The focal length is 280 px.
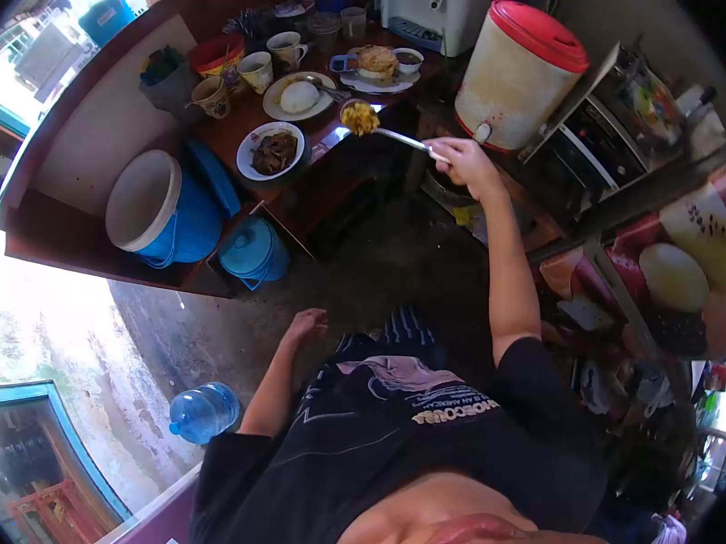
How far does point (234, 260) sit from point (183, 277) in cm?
23.4

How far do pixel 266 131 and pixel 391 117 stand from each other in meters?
0.363

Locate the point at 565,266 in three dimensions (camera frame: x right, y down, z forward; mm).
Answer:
(627, -21, 698)

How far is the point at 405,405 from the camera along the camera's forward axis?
0.257 m

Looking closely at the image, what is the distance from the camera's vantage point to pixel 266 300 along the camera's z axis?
1412mm

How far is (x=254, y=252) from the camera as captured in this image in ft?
3.509

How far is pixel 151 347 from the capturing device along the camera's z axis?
126.8 centimetres

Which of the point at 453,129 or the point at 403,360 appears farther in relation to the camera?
the point at 453,129

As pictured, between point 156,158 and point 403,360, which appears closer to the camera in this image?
point 403,360

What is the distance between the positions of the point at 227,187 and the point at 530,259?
102.9 centimetres

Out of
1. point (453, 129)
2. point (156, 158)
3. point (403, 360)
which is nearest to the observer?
point (403, 360)

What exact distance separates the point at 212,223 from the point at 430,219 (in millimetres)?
943

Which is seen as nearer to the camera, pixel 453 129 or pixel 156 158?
pixel 156 158

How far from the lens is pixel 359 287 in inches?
52.38

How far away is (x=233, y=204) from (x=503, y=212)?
76.1 centimetres

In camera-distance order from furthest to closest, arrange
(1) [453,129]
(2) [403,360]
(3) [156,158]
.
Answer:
(1) [453,129] → (3) [156,158] → (2) [403,360]

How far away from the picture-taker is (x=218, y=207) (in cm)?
89.1

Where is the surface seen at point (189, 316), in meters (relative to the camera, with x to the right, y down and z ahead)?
(-1.011, 0.259, 1.386)

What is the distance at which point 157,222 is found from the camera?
56.7 centimetres

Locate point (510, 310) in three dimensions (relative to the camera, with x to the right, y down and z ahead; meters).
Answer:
(0.209, 0.053, 0.354)

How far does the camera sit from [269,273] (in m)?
1.160

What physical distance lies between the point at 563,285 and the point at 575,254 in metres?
0.131

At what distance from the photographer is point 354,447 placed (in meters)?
0.200
